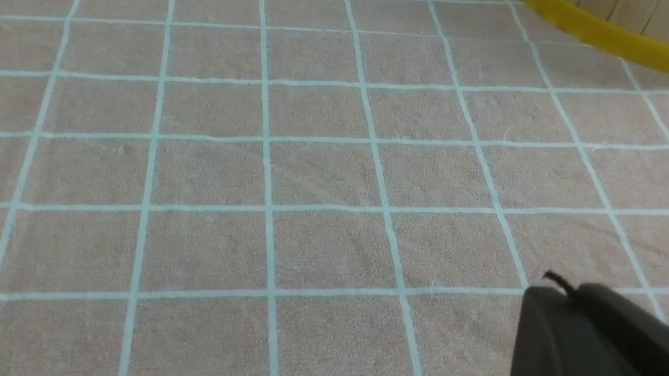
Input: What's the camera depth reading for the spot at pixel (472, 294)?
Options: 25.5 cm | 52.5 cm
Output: 25.5 cm
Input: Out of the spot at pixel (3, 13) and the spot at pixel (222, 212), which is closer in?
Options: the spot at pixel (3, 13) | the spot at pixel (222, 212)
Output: the spot at pixel (222, 212)
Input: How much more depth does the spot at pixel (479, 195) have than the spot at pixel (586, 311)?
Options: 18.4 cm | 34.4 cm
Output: 18.4 cm
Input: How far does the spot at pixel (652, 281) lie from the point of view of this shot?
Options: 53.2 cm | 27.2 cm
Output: 27.2 cm
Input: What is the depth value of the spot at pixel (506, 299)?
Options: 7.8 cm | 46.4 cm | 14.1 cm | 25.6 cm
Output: 25.6 cm
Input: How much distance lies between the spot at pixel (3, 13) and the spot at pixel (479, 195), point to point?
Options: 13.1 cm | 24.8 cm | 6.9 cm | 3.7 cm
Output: 24.8 cm
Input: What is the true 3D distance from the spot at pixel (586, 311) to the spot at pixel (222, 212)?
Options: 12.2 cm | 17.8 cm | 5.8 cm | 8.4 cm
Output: 17.8 cm
